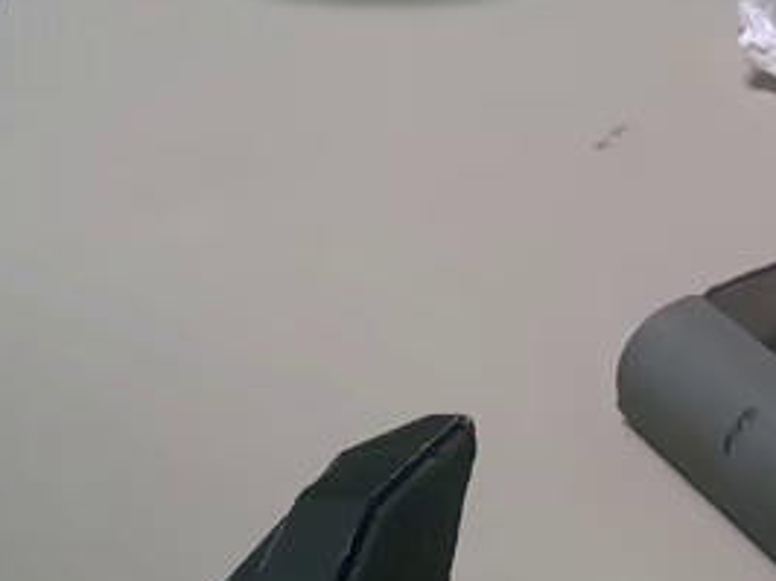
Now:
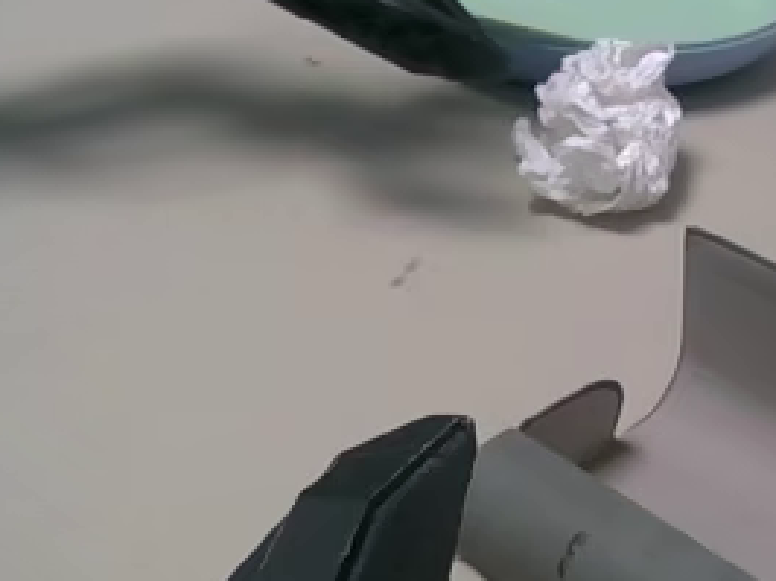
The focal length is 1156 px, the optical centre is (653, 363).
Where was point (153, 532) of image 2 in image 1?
[334, 359]
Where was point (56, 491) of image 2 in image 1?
[251, 309]
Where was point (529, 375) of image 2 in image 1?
[724, 250]
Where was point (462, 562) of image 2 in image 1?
[630, 427]
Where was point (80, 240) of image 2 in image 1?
[302, 75]
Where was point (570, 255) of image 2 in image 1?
out of view
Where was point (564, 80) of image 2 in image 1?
out of view
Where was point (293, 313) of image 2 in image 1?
[495, 164]
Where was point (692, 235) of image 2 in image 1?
out of view
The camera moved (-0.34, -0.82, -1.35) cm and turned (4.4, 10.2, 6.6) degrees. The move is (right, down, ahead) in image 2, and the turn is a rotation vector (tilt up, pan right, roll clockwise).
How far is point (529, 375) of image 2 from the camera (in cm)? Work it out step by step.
In image 1: (724, 250)
Lens distortion: small
With the camera's turn undone = (724, 250) rotated by (-4.4, -10.2, -6.6) degrees = (510, 343)
Shift in y = 343 − 375 = -32 px
Pixels from centre = 343 − 363 = -20 px
Depth = (focal length × move down − pixels from centre × move ahead) ÷ shift = (1156 × (-0.82) − (-20) × (-1.35)) ÷ (-32) = (-947.92 − 27) ÷ (-32) = -974.92 ÷ (-32) = 30.5 cm
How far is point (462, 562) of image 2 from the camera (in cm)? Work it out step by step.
In image 1: (630, 427)
Lens distortion: small
With the camera's turn undone = (630, 427) rotated by (-4.4, -10.2, -6.6) degrees = (434, 533)
Shift in y = 533 − 562 = -29 px
Pixels from centre = 533 − 363 = 170 px
Depth = (focal length × move down − pixels from centre × move ahead) ÷ shift = (1156 × (-0.82) − 170 × (-1.35)) ÷ (-29) = (-947.92 − (-229.5)) ÷ (-29) = -718.42 ÷ (-29) = 24.8 cm
